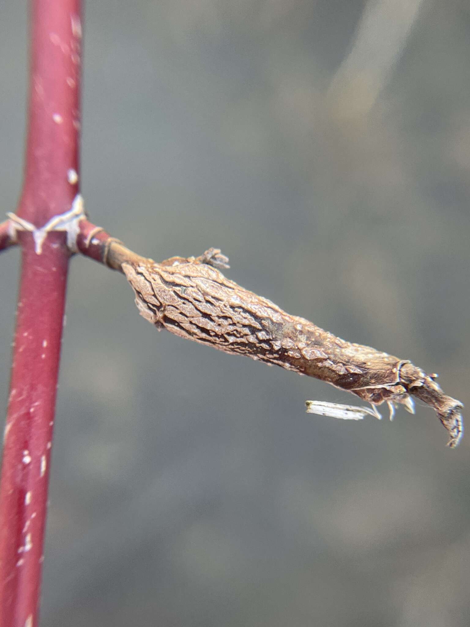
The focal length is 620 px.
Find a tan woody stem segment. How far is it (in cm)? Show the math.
Location: (272, 331)
Edges: (106, 260), (460, 416)
Apparent span = √((460 − 106)² + (416 − 260)²) = 387 px
Actual span ≈ 2.7 cm
Distance from the camera = focal length × actual span / apparent span = 620 × 2.7 / 387 = 4.3 cm
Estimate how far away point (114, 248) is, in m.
0.047
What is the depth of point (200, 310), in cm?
4.4
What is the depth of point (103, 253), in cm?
4.8
